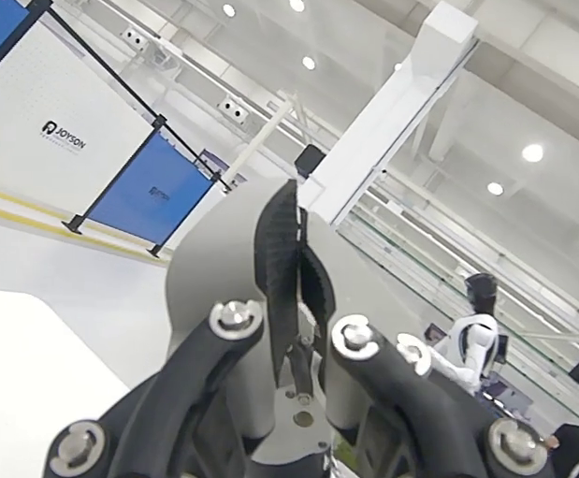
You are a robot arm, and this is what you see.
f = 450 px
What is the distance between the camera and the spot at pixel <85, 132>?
3.02 m

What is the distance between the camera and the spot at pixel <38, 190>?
2.98 m

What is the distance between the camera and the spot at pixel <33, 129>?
2.68 m

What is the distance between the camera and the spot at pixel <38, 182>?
2.95 m

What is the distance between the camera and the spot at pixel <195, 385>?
0.09 m

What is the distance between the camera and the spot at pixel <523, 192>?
6.46 m

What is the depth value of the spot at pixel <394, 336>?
0.10 m

